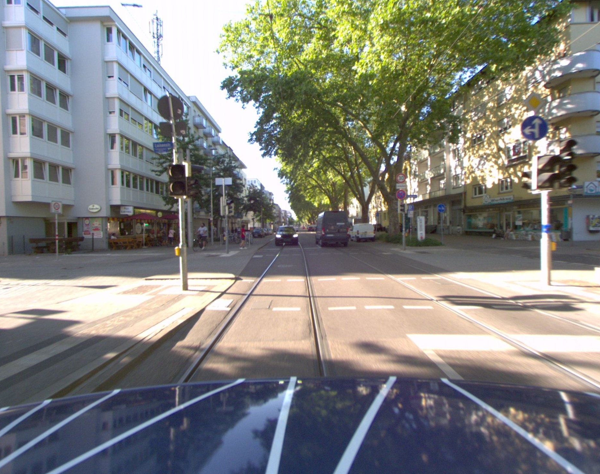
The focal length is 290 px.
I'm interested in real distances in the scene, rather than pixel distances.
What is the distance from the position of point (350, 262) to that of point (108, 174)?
63.8 ft

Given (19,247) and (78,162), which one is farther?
(78,162)

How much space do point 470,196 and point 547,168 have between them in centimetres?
2900

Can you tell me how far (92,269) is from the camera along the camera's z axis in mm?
12696

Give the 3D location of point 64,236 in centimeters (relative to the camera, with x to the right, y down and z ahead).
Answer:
(-1661, -5, 2034)

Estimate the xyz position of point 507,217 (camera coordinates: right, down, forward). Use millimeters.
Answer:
(22954, -2150, 32995)

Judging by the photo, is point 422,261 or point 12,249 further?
point 12,249

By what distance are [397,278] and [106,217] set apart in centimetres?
2161

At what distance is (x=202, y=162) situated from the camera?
87.3ft

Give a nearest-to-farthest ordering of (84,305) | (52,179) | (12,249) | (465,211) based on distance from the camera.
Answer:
(84,305), (12,249), (52,179), (465,211)

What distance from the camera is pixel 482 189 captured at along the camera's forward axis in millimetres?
32896

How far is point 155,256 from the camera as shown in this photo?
17600 mm

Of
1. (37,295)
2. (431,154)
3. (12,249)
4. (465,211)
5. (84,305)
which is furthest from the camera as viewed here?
(431,154)

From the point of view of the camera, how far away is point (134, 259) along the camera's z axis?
16397 mm

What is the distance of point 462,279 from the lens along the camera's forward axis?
866 cm

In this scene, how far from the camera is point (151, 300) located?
6790 mm

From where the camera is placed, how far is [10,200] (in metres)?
17.8

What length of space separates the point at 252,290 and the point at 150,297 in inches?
98.1

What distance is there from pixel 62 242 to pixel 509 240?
31.8 m

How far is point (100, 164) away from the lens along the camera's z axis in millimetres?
21134

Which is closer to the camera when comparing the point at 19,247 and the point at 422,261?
the point at 422,261

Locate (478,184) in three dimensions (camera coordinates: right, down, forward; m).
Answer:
(18.64, -5.49, 31.04)

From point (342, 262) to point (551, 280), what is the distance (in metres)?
7.02
